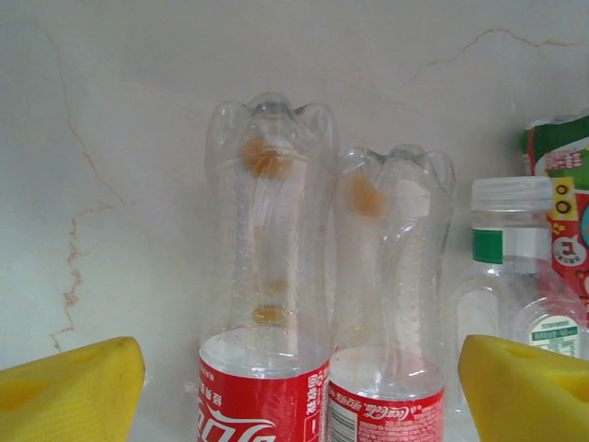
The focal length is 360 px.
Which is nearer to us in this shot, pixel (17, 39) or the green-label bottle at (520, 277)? pixel (17, 39)
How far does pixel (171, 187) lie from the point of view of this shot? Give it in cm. 19.1 cm
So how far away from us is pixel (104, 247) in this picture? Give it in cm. 18.5 cm
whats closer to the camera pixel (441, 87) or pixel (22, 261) pixel (22, 261)
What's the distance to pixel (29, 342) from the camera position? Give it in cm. 17.9 cm
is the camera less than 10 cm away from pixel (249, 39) no
